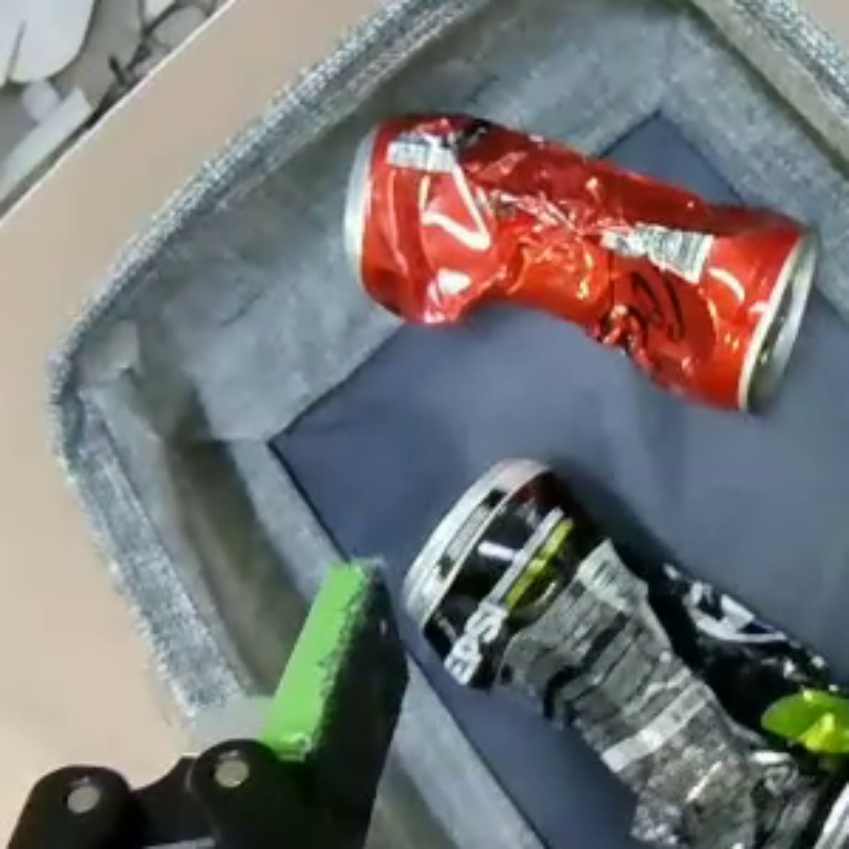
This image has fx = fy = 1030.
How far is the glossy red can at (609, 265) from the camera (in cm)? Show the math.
True span ≈ 12.0 cm
Endpoints: (349, 193), (799, 319)
Apparent span = sqrt((799 - 349)^2 + (319 - 193)^2) = 467 px
Distance = focal length * true span / apparent span = 1030 * 12.0 / 467 = 26.5 cm
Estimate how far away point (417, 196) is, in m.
0.27
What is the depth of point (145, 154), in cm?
38.2
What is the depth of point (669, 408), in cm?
28.2
